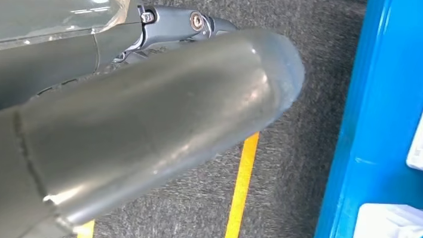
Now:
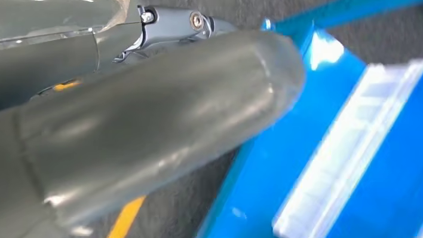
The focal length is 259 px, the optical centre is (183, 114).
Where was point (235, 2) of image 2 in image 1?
out of view
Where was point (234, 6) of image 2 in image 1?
out of view
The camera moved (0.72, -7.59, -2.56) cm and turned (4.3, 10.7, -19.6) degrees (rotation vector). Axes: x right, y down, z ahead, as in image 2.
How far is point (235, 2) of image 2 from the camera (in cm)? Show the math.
Match in image 1: out of view, so can't triangulate
Estimated depth ≈ 49.8 cm
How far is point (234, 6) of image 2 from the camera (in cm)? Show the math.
Match in image 1: out of view, so can't triangulate
Estimated depth ≈ 49.9 cm
